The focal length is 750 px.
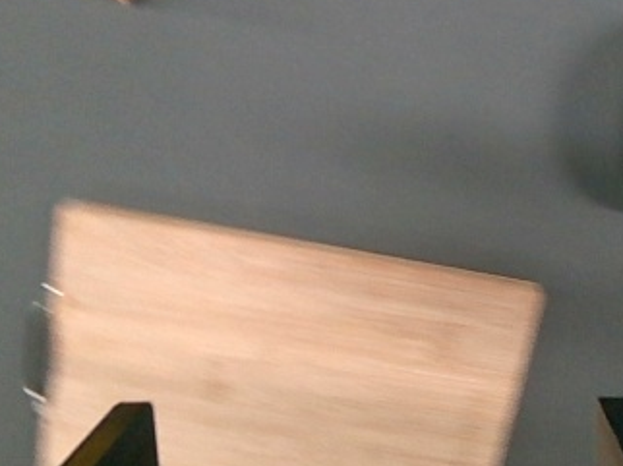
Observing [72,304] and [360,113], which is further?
[72,304]

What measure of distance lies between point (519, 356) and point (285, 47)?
0.270 metres

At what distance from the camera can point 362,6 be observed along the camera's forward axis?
470 millimetres

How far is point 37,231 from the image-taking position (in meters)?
0.551

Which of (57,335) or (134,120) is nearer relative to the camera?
(134,120)

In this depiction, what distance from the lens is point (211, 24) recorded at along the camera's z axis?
485 millimetres

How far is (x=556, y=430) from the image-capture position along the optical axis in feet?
1.847

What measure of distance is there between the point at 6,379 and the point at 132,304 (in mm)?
121

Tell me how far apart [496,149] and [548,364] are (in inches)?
6.67

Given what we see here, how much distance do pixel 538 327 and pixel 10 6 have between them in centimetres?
41.6

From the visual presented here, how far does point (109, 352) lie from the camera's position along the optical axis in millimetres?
568

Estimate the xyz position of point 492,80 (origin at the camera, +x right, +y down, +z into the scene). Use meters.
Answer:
(0.119, -0.100, 0.476)

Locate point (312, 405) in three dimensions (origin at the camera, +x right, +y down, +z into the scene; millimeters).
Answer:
(3, 124, 563)

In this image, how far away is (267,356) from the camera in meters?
0.553

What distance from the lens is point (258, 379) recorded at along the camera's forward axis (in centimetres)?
56.1

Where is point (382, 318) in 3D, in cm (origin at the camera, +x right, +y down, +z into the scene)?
(5.1, 5.9, 53.1)

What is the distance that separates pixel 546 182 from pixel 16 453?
444mm

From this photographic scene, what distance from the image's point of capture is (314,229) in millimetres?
528

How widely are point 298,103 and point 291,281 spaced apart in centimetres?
12.3

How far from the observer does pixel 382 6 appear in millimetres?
468

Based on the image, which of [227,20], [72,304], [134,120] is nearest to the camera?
[227,20]

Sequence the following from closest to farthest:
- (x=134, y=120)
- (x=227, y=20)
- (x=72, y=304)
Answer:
(x=227, y=20), (x=134, y=120), (x=72, y=304)
